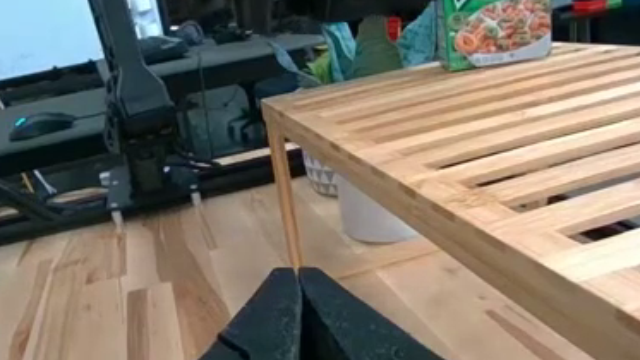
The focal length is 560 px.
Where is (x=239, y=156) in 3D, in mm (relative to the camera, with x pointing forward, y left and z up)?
(882, 130, 37)

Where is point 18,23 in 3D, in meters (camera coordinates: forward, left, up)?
(3.209, 1.843, 0.962)

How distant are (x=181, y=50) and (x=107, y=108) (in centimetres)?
61.6

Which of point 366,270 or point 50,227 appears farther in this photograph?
point 50,227

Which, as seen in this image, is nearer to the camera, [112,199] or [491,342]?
[491,342]

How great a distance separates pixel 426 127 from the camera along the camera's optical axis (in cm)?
30.9

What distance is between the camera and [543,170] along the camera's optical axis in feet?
0.76

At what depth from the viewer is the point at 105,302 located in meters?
0.51

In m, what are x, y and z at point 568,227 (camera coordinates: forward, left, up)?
(0.181, -0.075, -0.015)

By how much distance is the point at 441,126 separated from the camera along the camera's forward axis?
309 millimetres

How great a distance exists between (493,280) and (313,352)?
0.357 feet

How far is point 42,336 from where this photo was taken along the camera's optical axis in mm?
465

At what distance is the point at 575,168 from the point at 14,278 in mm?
578

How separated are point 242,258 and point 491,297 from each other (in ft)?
0.80

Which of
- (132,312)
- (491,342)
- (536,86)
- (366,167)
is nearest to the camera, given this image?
(366,167)

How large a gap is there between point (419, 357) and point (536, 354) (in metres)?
0.35

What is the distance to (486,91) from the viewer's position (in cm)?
36.6

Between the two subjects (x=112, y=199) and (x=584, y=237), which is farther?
(x=112, y=199)

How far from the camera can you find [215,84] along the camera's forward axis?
116.1cm

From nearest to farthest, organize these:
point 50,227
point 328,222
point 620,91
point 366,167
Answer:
point 366,167, point 620,91, point 328,222, point 50,227

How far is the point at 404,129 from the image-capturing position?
0.31 metres

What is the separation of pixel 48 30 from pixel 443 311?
137.37 inches

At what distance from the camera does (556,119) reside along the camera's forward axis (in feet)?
0.95
